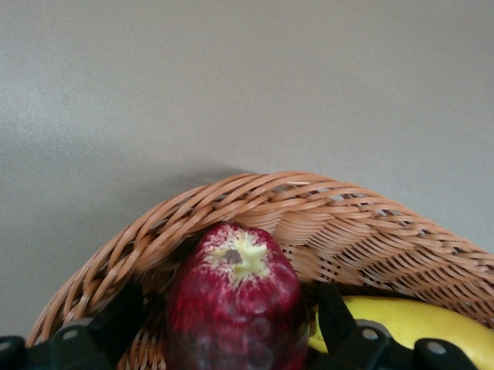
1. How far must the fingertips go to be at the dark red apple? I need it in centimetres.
5.8
